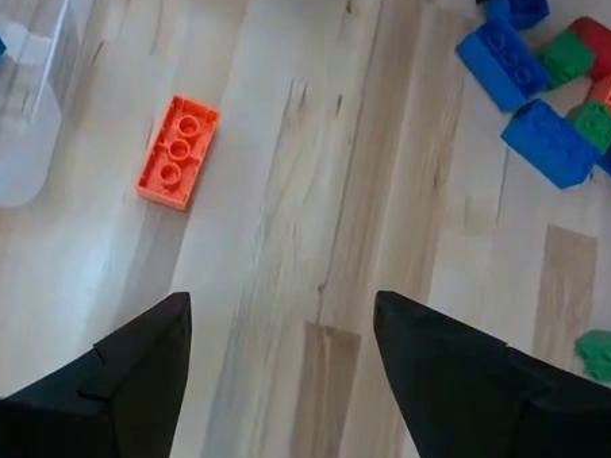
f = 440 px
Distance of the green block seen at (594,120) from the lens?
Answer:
325 millimetres from the camera.
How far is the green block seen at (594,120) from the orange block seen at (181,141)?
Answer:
Somewhere around 308 millimetres.
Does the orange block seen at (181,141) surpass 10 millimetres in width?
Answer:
Yes.
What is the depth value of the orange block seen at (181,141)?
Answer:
266 millimetres from the camera.
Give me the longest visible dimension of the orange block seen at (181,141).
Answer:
It's 67 millimetres long.
